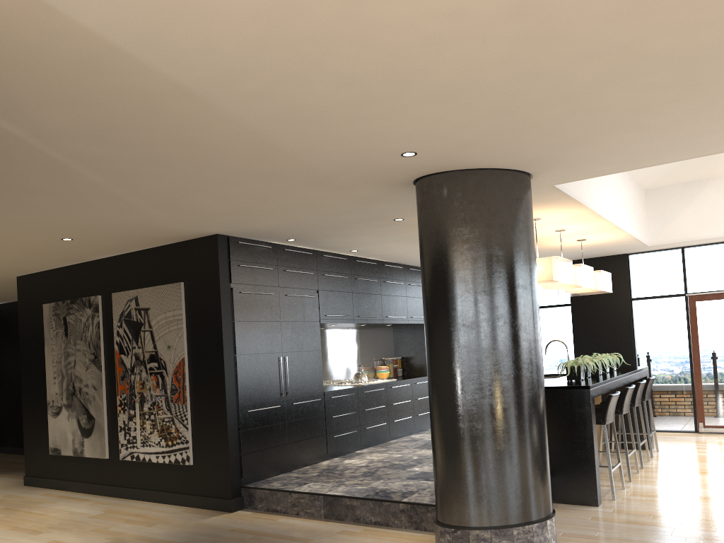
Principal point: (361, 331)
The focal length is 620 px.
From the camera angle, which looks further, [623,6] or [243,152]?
[243,152]

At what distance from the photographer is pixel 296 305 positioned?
708 centimetres

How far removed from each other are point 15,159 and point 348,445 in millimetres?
5115

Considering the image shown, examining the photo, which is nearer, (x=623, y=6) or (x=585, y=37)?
(x=623, y=6)

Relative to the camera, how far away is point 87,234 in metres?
5.84

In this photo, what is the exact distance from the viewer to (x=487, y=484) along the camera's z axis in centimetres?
435

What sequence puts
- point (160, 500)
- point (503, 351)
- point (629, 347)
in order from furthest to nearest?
point (629, 347) > point (160, 500) > point (503, 351)

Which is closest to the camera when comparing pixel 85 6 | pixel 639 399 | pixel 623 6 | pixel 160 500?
pixel 85 6

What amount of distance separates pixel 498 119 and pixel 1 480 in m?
8.35

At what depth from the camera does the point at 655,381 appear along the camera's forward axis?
31.0ft

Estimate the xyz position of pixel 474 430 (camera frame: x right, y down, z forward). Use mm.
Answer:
(789, 692, 4368)

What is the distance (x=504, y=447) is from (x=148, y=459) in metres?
4.07

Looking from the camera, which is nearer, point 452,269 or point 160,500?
point 452,269

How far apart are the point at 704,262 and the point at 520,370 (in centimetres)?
618

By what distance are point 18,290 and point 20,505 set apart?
112 inches

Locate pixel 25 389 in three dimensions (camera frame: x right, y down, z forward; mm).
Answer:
(-4379, 753, 8113)

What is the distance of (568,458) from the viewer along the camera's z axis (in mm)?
5637

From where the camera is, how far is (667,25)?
251cm

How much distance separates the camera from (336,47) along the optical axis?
2.52 meters

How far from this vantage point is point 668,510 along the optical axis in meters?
5.27

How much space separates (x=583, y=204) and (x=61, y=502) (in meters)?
6.37

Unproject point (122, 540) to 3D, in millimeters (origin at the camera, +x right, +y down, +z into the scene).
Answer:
(-2046, 1789, 5336)

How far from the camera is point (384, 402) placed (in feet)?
28.0
